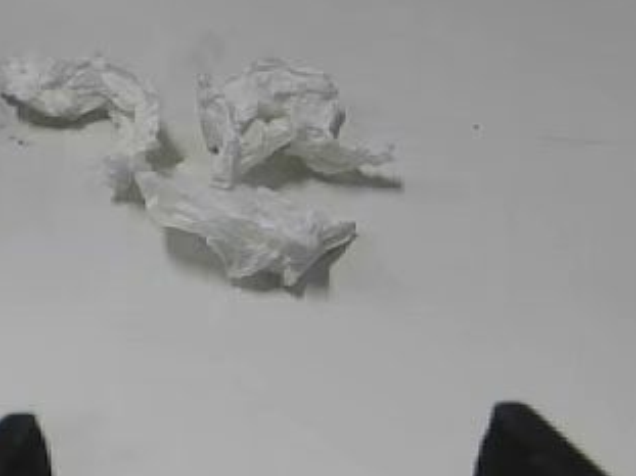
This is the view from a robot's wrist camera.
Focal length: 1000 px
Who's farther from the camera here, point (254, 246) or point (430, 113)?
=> point (430, 113)
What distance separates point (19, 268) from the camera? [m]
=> 0.396
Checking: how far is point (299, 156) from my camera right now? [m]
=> 0.424
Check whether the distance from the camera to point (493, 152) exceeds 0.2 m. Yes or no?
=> Yes
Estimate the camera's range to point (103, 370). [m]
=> 0.367
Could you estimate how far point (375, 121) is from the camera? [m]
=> 0.459
